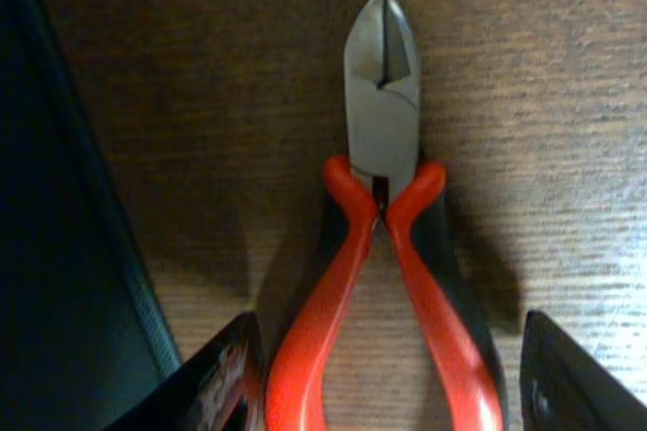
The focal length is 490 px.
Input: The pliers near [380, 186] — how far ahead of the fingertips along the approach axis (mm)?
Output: 9 millimetres
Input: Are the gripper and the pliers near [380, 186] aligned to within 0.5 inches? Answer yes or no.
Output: no
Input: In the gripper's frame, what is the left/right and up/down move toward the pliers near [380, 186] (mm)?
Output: left 3 millimetres; up 28 millimetres
